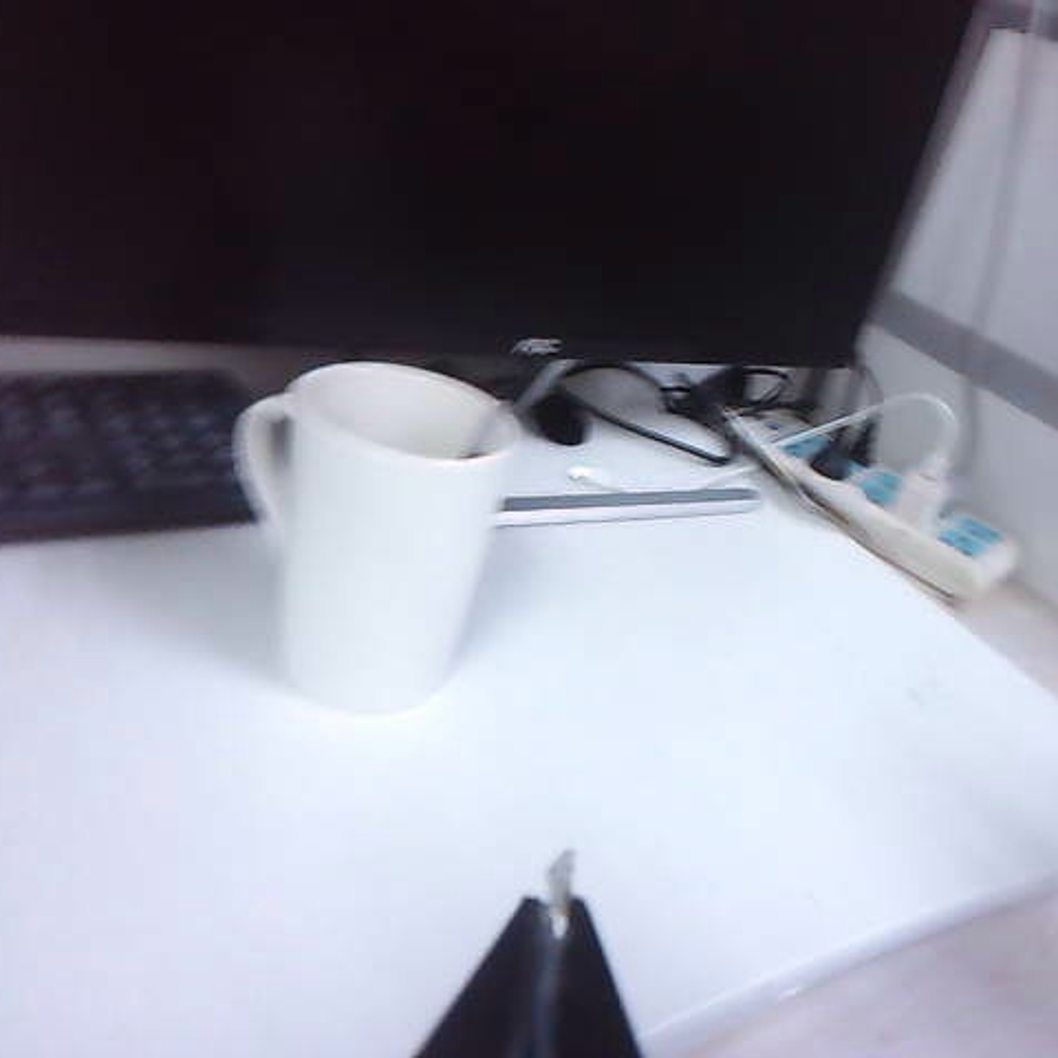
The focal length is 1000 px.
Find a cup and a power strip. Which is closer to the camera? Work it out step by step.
Cup: at (375, 554), depth ≈ 36.5 cm
Power strip: at (922, 541), depth ≈ 79.2 cm
Comparison: 36.5 < 79.2
Closer: cup
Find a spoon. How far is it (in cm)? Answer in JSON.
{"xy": [497, 413], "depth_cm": 40.3}
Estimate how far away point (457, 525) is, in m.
0.370
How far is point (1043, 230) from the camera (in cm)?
82.1
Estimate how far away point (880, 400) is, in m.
0.958
